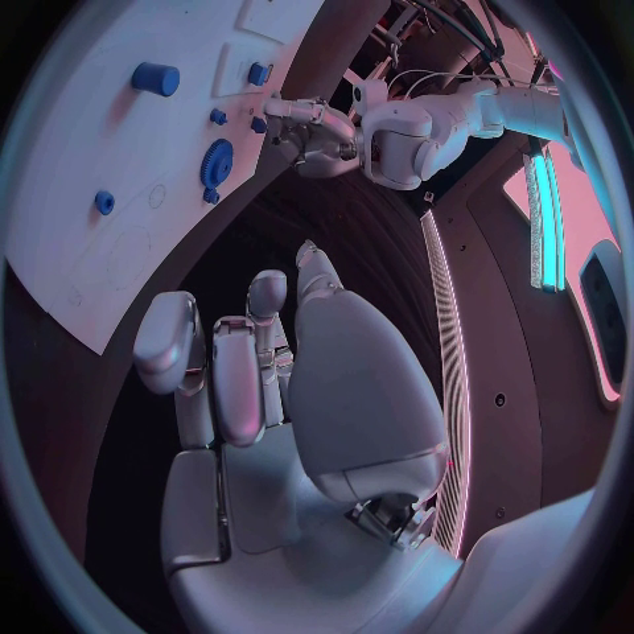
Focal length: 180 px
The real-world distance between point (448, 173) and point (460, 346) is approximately 2.44 m.
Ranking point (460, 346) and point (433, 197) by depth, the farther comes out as point (433, 197).
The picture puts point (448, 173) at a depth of 2.05 m.
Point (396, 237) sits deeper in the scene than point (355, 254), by 0.53 m.
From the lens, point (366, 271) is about 0.98 m away.
